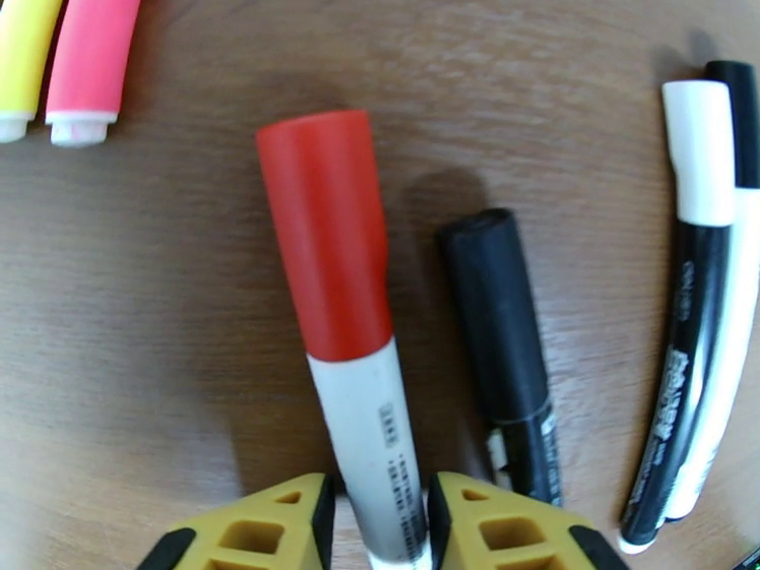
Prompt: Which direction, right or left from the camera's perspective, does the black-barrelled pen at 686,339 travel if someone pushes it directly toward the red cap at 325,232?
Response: left

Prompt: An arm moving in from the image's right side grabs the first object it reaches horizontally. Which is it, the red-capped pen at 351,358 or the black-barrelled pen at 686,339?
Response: the black-barrelled pen

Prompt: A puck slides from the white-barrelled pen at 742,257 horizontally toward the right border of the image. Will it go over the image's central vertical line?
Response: no

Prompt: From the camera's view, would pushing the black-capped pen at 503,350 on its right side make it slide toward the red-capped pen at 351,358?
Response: yes

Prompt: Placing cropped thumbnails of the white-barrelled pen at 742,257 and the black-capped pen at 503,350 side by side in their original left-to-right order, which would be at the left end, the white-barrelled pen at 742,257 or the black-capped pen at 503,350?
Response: the black-capped pen

